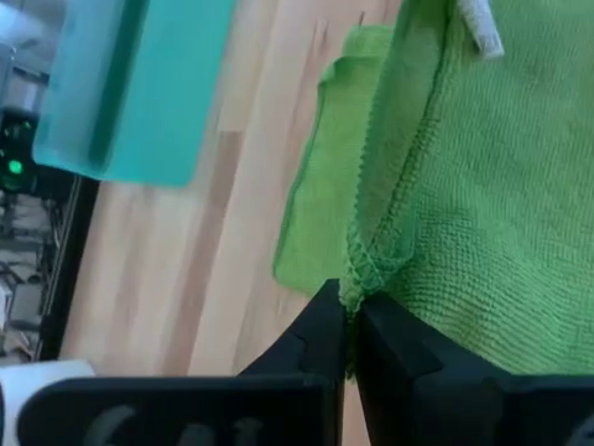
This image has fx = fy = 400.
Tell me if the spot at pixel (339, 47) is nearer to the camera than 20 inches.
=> Yes.
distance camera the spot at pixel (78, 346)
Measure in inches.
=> 16.5 inches.
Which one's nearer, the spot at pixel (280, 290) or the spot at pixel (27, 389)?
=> The spot at pixel (280, 290).
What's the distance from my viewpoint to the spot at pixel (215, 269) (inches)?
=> 11.5 inches.
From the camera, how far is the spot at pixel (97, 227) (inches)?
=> 17.1 inches.
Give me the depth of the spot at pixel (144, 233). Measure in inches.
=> 14.4 inches.
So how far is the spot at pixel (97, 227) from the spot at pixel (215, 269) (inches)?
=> 8.3 inches.
